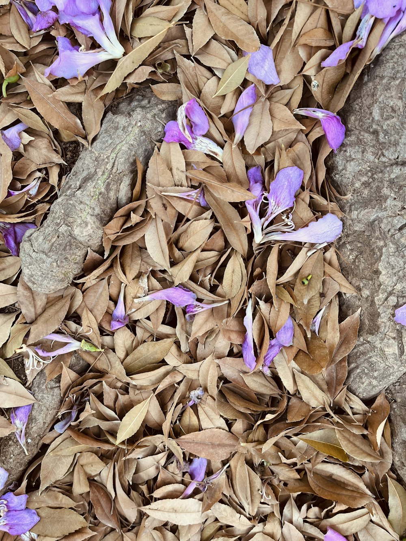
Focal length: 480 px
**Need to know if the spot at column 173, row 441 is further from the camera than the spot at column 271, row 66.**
yes

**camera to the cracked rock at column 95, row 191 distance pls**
Roughly 36.5 cm.

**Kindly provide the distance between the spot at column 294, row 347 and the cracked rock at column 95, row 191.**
It's about 19.8 cm.

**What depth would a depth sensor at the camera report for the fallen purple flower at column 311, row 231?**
Roughly 36.5 cm from the viewpoint.

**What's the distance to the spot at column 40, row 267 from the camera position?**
36.8 cm, roughly.

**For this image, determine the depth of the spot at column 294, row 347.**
Its depth is about 38.7 cm.

